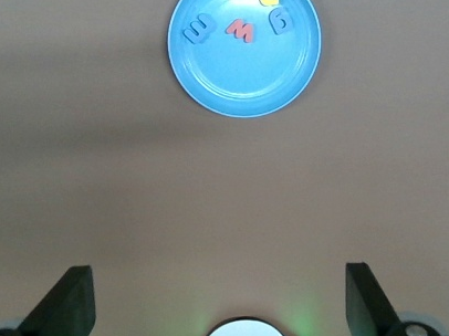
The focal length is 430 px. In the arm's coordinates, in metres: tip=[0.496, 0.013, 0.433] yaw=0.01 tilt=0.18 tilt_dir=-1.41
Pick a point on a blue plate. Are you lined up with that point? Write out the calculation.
Blue plate: at (244, 27)
Going straight down, the gripper lands at: (228, 64)
Gap right in the picture ≈ 0.022 m
Gap up in the picture ≈ 0.050 m
Picture right, in the arm's axes = (cos(yaw), sin(yaw)) = (cos(0.01), sin(0.01)) = (1.000, 0.010)
Picture up, in the arm's axes = (-sin(yaw), cos(yaw)) = (-0.010, 1.000)
Move = gap right * picture right + gap up * picture up = 0.022 * (1.000, 0.010) + 0.050 * (-0.010, 1.000) = (0.021, 0.050) m
Goal = tip + move = (0.496, 0.013) + (0.021, 0.050) = (0.517, 0.063) m
Length of the move = sqrt(0.021^2 + 0.050^2) = 0.054 m
Lined up (within 0.02 m)? 0.054 >= 0.02, so no
